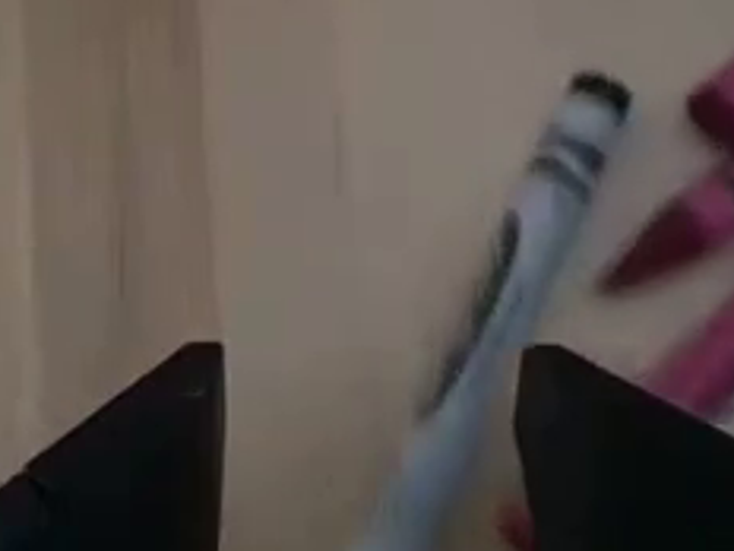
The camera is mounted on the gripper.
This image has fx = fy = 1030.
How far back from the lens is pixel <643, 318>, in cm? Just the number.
13.1
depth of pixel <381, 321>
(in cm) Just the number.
13.5
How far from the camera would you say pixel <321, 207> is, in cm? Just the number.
13.9
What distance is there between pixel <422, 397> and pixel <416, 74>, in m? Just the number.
0.044
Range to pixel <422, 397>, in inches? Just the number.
5.2
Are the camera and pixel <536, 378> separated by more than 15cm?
no
